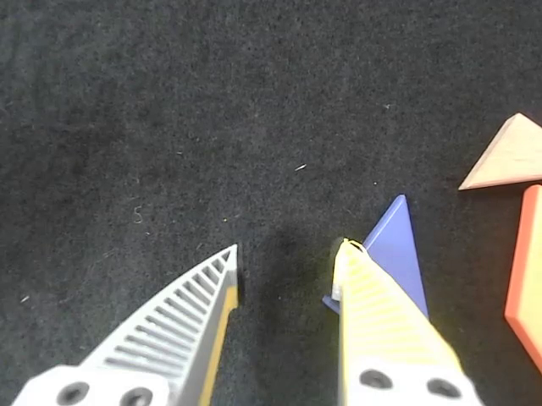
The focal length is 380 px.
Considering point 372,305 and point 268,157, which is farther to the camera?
point 268,157

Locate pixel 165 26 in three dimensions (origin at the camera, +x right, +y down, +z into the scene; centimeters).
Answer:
(-4.0, -7.0, 15.9)

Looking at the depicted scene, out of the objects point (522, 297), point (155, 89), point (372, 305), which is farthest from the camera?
point (155, 89)

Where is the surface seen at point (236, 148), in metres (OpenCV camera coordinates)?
(-0.010, -0.019, 0.150)

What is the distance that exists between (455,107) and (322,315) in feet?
0.31

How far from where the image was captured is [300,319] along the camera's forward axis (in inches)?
5.51

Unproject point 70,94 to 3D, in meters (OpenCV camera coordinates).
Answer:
(-0.077, -0.042, 0.155)

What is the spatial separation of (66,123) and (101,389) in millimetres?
117

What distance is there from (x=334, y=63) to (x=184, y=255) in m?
0.10

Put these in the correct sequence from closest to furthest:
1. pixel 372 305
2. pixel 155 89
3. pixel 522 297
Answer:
pixel 372 305
pixel 522 297
pixel 155 89

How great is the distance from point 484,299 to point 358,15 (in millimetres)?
119

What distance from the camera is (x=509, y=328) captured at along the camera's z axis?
0.451 feet

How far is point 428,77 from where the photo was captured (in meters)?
0.15

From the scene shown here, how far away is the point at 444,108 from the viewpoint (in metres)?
0.15

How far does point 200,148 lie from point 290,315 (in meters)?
0.07

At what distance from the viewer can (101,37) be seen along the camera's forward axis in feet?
0.52

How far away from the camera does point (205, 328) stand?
89 millimetres

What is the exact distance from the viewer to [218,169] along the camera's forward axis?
0.489ft

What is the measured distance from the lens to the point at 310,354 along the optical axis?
138 mm

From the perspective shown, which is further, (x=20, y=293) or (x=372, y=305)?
(x=20, y=293)

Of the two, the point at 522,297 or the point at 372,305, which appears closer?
the point at 372,305

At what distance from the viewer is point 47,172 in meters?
0.15
